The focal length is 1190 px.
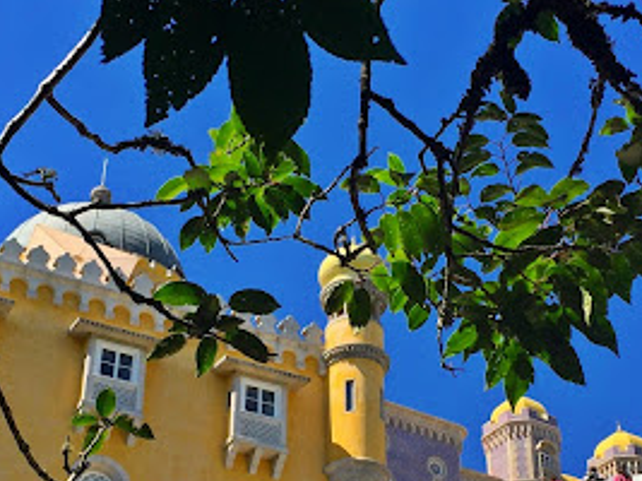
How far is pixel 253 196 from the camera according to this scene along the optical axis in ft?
14.7

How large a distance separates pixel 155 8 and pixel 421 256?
2.75 meters

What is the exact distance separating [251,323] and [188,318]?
22369mm

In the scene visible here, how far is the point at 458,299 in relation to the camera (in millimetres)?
4445

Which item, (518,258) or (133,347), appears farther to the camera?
(133,347)

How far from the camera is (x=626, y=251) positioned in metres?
4.14

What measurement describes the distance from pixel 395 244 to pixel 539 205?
0.55m

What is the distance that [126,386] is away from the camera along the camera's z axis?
952 inches

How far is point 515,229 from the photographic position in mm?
4380

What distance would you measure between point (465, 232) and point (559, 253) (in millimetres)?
369

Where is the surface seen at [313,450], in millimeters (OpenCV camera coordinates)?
(-159, 4650, 26058)

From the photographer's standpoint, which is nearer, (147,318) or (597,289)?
(597,289)

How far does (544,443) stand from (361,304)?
156ft

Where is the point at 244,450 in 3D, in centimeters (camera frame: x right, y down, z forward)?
(-162, 444, 2487)

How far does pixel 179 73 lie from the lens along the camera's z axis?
1.71 metres

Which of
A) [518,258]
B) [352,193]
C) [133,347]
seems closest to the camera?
[352,193]

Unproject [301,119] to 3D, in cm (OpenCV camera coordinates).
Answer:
(-3, -16, 159)

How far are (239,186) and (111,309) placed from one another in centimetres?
2140

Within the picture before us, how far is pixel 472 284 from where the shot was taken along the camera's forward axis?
4364mm

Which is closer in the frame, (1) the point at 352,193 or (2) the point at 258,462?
(1) the point at 352,193

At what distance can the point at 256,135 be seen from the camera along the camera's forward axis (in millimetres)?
1581

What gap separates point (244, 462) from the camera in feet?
82.1

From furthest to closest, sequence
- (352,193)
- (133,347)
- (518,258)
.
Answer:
1. (133,347)
2. (518,258)
3. (352,193)
